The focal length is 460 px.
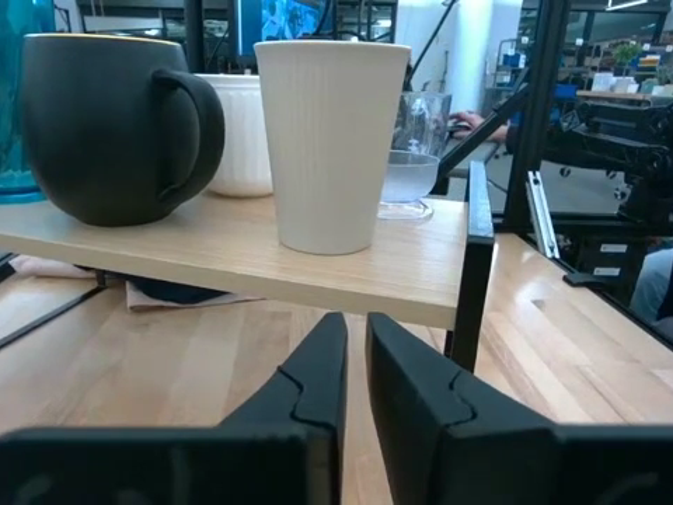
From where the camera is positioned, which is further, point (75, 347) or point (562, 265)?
point (562, 265)

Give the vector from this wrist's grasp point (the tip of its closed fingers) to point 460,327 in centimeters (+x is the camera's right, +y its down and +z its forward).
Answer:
(4.8, 1.2, 8.9)

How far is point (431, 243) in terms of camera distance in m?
0.281

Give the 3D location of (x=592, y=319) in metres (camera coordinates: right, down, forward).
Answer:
(0.286, 0.075, 0.520)

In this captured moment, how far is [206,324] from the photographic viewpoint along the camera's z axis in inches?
18.29

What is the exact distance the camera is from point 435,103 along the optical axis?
32.9 cm

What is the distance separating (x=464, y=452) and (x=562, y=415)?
1.197 ft

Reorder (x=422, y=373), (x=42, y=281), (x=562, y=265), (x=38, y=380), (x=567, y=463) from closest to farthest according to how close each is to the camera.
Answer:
1. (x=567, y=463)
2. (x=422, y=373)
3. (x=38, y=380)
4. (x=42, y=281)
5. (x=562, y=265)

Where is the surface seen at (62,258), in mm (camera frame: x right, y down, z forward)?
(-159, 4, 253)

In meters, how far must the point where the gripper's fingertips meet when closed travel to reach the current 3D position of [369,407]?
0.273

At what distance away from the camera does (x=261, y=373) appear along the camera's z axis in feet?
1.291

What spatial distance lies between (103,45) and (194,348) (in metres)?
0.277

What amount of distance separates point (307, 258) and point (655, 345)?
16.54 inches

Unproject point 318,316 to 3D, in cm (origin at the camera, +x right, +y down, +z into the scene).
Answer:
(-2.0, 6.9, 49.1)

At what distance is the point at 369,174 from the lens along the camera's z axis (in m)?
0.239

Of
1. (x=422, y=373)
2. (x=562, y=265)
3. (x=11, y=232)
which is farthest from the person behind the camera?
(x=562, y=265)

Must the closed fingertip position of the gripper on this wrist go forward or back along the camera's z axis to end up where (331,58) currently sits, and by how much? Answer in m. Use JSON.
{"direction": "forward", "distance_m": 0.094}

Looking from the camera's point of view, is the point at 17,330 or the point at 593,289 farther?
the point at 593,289

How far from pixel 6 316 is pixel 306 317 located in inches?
12.38

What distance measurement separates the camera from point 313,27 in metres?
1.105

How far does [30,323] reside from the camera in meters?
0.446

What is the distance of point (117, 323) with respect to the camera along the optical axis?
1.501 ft

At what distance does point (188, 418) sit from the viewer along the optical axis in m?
0.336

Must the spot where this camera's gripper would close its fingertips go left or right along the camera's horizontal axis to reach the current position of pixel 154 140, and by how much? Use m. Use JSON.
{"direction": "left", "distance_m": 0.108}

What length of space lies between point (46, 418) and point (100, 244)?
169 mm

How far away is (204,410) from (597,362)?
362mm
